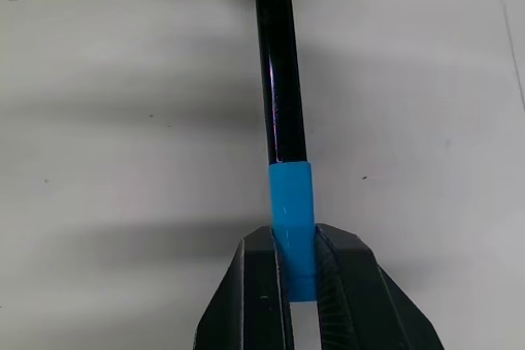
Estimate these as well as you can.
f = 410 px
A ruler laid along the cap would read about 32 mm.
